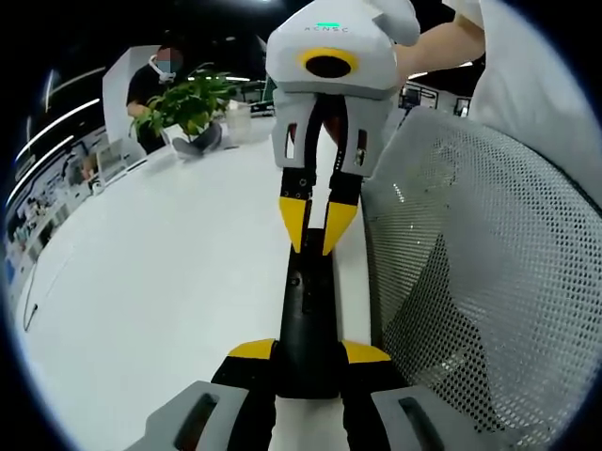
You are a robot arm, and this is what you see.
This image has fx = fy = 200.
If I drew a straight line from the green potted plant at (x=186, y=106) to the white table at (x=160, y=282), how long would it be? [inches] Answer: Around 22.5 inches.
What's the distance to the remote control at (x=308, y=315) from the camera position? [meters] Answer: Around 0.130 meters.
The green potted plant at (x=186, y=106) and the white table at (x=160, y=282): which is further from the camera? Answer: The green potted plant.
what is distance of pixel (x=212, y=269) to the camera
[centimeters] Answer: Around 17.8 centimeters.
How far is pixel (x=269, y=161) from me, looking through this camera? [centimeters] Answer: Around 41.2 centimeters.
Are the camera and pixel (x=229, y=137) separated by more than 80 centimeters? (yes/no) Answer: No.
